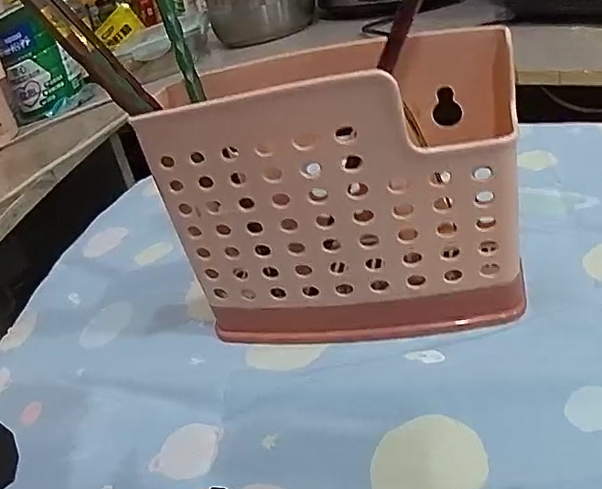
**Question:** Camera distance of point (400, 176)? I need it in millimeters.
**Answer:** roughly 253 millimeters

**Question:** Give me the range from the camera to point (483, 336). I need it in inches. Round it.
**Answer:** roughly 11 inches

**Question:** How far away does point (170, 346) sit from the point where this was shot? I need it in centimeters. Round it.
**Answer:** roughly 35 centimeters

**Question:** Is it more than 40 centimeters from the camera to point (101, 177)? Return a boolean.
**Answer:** true

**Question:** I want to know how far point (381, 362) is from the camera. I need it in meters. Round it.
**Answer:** roughly 0.29 meters

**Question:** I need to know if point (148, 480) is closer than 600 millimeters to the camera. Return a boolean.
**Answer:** true

